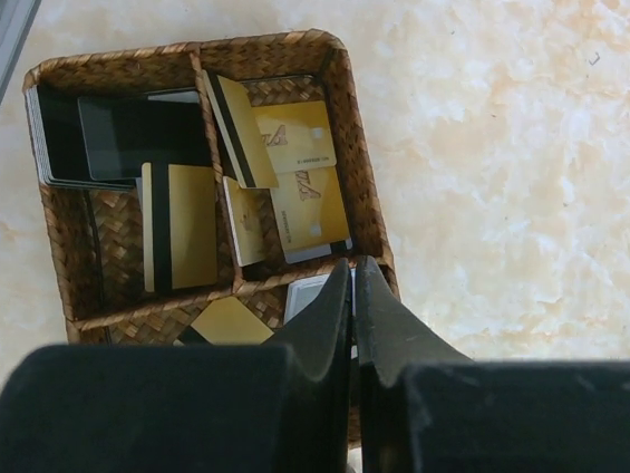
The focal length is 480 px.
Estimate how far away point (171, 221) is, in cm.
33.2
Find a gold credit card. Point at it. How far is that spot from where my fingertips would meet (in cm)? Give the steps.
Where the fingertips would meet: at (357, 268), depth ≈ 14.9 cm
Gold credit card: at (180, 224), depth ≈ 33.6 cm
Forward = object depth - fingertip depth = 33.6 - 14.9 = 18.7 cm
Right of the fingertips ≈ -12.4 cm
Down from the fingertips ≈ -0.6 cm
Straight-line distance = sqrt(forward^2 + right^2 + down^2) = sqrt(18.7^2 + (-12.4)^2 + (-0.6)^2) = 22.4 cm
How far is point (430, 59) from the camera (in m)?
0.423
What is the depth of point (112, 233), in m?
0.340
